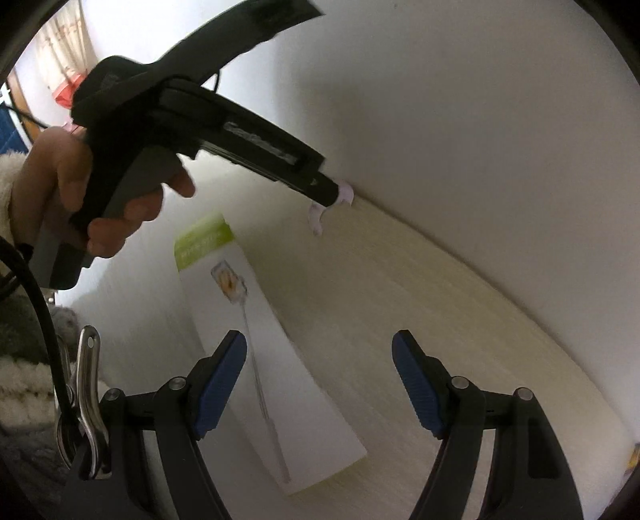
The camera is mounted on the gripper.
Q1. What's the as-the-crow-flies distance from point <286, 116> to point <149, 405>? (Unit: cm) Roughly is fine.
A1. About 35 cm

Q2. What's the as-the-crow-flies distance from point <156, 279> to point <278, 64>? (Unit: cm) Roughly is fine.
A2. About 33 cm

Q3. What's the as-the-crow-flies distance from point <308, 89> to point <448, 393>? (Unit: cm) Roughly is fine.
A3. About 31 cm

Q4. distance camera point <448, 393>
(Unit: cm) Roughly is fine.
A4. About 7 cm

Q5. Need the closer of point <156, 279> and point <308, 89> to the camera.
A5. Point <308, 89>

